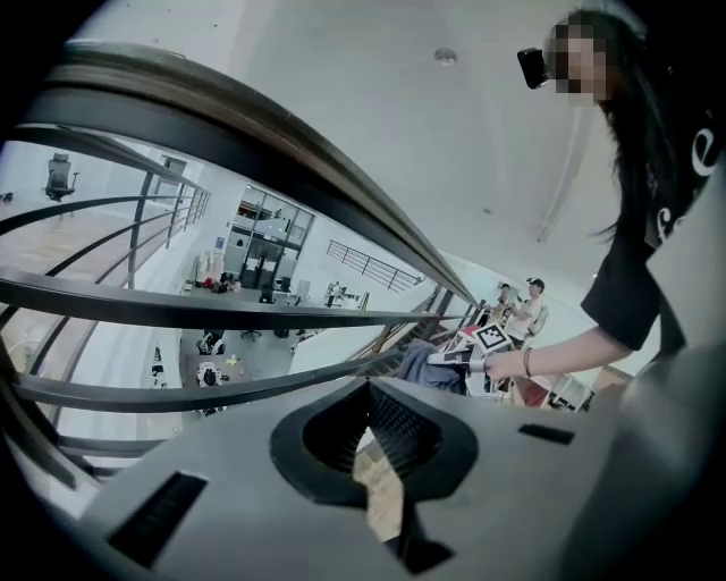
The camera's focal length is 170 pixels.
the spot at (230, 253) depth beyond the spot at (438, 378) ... 5939 mm.
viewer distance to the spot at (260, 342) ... 4980 mm.
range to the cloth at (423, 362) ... 408 mm.
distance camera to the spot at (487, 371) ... 309 mm.
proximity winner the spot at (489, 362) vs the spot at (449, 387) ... The spot at (489, 362).
